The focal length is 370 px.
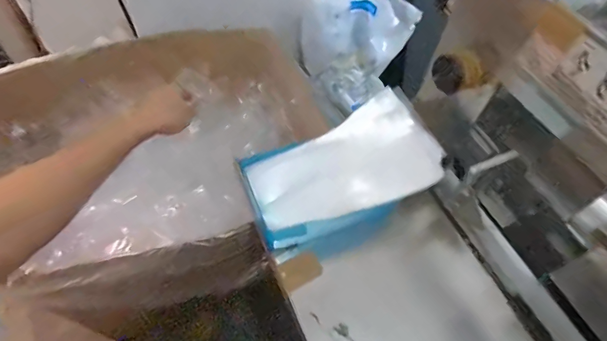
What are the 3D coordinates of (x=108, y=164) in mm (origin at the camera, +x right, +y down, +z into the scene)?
(-248, -8, 476)

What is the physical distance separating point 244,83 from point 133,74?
27.3 cm

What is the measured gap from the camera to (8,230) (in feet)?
1.309

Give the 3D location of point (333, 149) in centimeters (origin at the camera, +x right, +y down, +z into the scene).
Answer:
(4.1, -3.0, 52.2)

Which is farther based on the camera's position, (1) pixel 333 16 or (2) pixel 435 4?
(2) pixel 435 4

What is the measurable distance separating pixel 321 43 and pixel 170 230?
32.86 inches

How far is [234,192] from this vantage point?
87.1cm

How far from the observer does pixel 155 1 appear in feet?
3.459

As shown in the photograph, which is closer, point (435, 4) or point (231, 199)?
point (231, 199)

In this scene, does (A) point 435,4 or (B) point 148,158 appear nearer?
(B) point 148,158

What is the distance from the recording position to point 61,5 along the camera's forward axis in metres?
1.117

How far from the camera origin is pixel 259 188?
0.528 metres

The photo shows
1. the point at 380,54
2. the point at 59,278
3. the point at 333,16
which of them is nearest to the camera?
the point at 59,278

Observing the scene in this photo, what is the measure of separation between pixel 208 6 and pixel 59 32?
0.469m

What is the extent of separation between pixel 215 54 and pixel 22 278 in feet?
2.099

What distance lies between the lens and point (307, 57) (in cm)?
134.6

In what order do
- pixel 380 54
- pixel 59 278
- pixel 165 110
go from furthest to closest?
pixel 380 54 → pixel 59 278 → pixel 165 110

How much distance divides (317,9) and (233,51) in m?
0.421

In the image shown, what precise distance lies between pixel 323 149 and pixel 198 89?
0.566 meters

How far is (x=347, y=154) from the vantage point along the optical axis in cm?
52.0

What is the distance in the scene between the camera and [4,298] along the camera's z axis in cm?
51.6

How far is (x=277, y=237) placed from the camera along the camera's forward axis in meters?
0.513

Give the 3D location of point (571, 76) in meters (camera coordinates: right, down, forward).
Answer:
(0.252, -0.089, 0.351)
